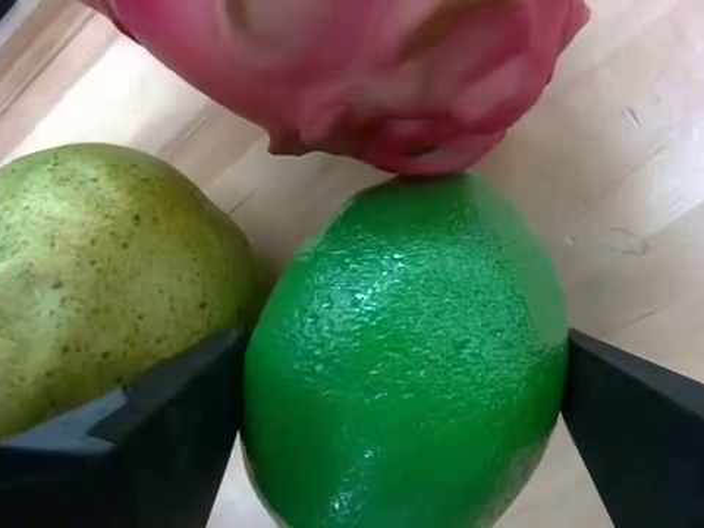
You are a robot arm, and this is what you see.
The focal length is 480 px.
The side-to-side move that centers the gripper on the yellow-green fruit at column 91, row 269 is 6cm to the left.
